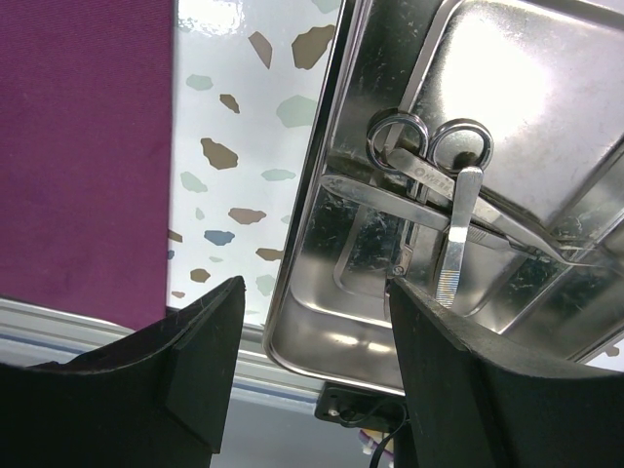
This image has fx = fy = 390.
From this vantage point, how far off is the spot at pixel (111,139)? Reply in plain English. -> Along the camera's viewing axis, the spot at pixel (111,139) is 0.19 m out.
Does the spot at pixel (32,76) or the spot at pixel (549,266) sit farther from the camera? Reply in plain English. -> Comparing the spot at pixel (549,266) and the spot at pixel (32,76), the more distant object is the spot at pixel (549,266).
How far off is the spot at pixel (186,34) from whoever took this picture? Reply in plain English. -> The distance between the lens and the spot at pixel (186,34) is 0.15 m.
